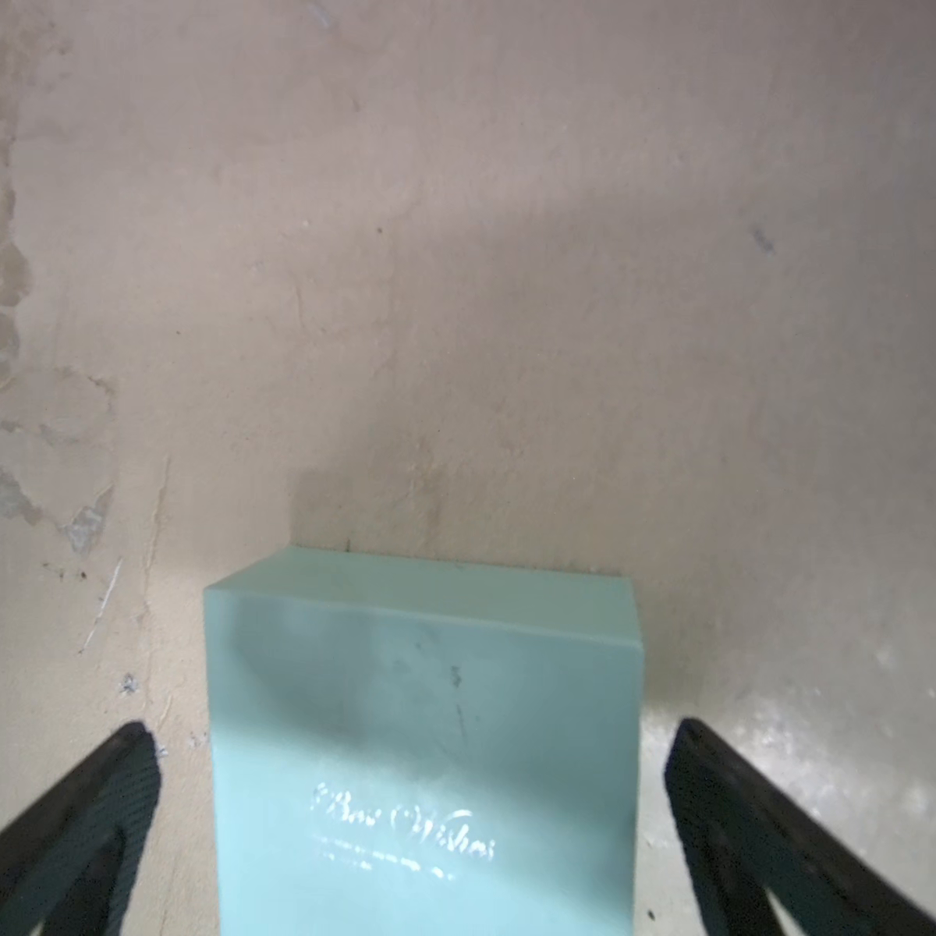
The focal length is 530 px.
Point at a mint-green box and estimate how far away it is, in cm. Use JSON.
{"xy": [426, 696], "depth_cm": 9.4}
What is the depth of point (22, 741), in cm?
20.2
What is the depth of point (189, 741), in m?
0.175
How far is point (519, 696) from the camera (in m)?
0.089
